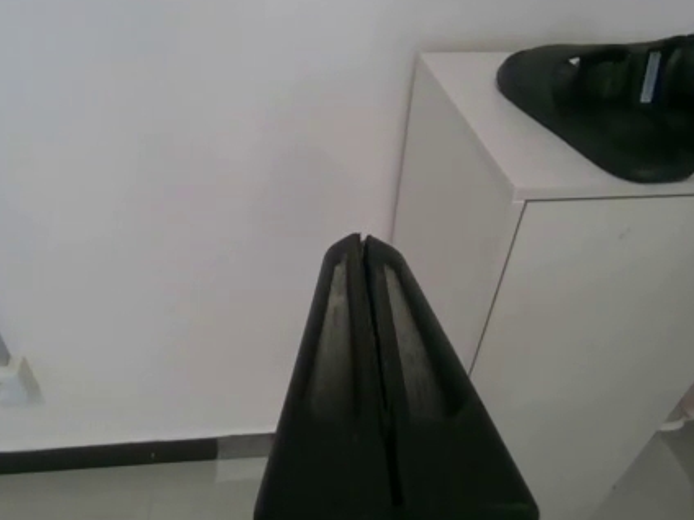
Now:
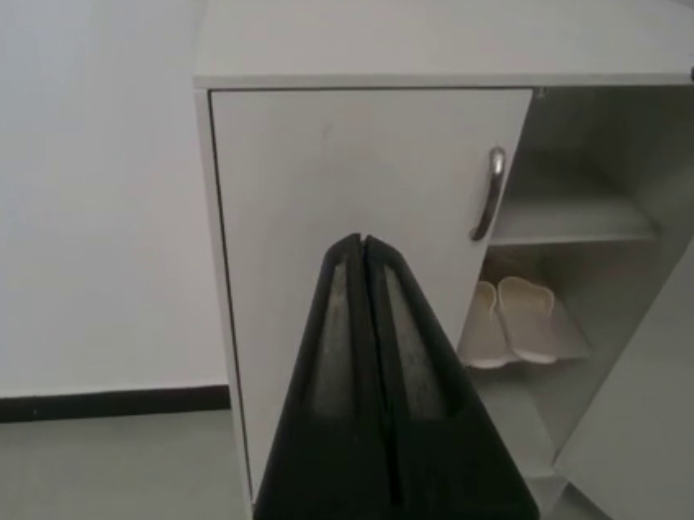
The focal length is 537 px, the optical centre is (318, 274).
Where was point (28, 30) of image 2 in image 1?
[219, 97]
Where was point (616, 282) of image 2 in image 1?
out of view
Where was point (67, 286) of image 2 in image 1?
[210, 339]
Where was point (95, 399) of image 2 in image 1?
[217, 443]
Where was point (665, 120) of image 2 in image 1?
out of view
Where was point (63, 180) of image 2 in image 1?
[225, 239]
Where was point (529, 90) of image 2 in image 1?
out of view
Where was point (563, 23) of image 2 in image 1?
out of view
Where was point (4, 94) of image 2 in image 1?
[182, 158]
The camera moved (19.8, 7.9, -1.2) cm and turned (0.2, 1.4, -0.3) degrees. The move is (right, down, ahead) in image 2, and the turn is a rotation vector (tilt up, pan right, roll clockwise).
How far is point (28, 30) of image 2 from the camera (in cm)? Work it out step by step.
Same point in image 1: (219, 97)
Lens distortion: small
With the camera's turn undone = (219, 97) rotated by (-0.2, -1.4, 0.3) degrees = (206, 98)
Disparity in x = 206 − 28 = 178 px
Pixels from centre = 206 − 318 = -112 px
Depth = (focal length × move right − pixels from centre × move ahead) ÷ disparity = (537 × 19.8 − (-112) × (-1.2)) ÷ 178 = (10632.6 − 134.4) ÷ 178 = 10498.2 ÷ 178 = 59.0 cm
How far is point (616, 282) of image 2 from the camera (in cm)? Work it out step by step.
Same point in image 1: out of view, so can't triangulate
Estimated depth ≈ 68.1 cm
